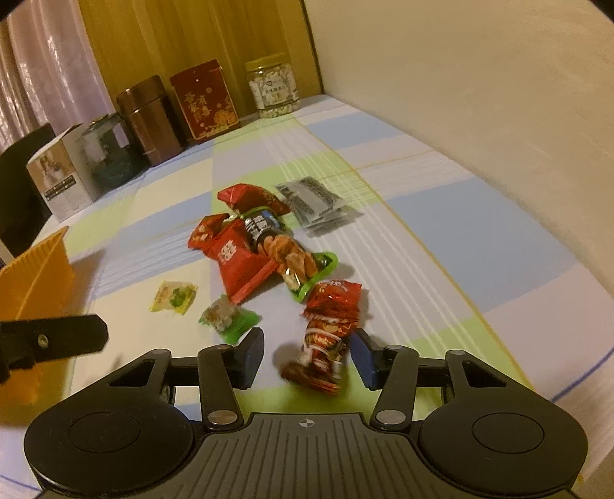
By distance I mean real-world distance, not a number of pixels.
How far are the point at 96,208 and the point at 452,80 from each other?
2.183 feet

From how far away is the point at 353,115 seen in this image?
46.9 cm

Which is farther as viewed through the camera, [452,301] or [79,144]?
[79,144]

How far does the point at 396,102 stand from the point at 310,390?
410 mm

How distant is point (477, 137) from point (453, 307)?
0.659 feet

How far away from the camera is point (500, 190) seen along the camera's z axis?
0.24 meters

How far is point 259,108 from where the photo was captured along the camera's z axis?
1.827 feet

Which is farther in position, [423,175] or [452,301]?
[423,175]

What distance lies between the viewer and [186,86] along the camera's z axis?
0.47 meters

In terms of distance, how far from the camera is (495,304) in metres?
0.16

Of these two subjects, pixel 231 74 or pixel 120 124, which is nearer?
pixel 120 124

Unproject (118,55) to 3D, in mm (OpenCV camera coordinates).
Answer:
(-437, -488, 419)

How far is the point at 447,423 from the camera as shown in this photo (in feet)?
0.17

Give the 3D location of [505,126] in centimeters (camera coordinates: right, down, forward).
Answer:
(18.8, -13.0, 19.8)

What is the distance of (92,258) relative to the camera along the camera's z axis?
13.58 inches

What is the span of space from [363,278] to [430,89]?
0.26m

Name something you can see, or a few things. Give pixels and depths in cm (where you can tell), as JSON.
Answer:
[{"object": "green-edged packet", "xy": [303, 265], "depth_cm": 20.5}, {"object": "yellow candy", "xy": [175, 296], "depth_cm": 22.5}, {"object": "green candy", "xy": [228, 317], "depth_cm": 19.1}, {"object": "red box", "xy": [242, 261], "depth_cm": 21.3}, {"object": "red wrapped candy", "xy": [326, 338], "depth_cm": 16.2}, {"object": "gold tray", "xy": [35, 292]}]

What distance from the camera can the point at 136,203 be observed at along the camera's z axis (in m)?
0.43
